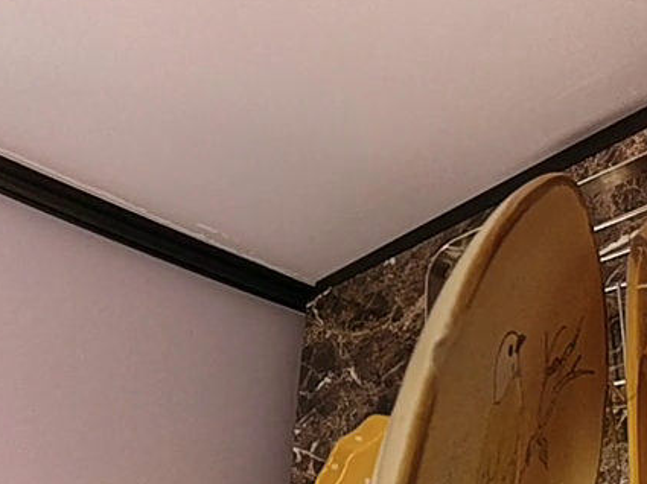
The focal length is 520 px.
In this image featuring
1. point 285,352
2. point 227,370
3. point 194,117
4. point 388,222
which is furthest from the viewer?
point 285,352

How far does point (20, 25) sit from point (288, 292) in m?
0.451

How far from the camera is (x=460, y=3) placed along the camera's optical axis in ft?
1.033

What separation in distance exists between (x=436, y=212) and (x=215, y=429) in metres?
0.343

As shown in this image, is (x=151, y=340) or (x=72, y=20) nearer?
(x=72, y=20)

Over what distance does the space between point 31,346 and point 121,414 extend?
0.119m

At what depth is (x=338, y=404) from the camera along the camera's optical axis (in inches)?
20.35

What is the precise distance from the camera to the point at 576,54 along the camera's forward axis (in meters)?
0.330

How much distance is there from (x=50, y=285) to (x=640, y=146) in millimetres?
573

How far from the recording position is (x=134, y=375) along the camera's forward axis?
535 millimetres

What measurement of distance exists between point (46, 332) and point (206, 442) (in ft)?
0.700

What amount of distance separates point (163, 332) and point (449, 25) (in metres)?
0.441

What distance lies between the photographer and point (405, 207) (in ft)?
1.706

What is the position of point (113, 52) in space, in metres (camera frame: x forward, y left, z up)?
(0.381, 0.170, 0.153)

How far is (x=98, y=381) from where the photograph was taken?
1.664ft

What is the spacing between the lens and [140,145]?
48.1 cm

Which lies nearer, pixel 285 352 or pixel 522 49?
pixel 522 49

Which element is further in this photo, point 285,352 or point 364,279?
point 285,352

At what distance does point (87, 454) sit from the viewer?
0.467 m

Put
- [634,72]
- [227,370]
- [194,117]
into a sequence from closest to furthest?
1. [634,72]
2. [194,117]
3. [227,370]

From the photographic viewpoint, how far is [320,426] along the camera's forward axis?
20.66 inches

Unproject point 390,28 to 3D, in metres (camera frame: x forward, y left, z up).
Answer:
(0.342, -0.044, 0.149)

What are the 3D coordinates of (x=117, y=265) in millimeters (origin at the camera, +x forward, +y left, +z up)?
(576, 239, -25)
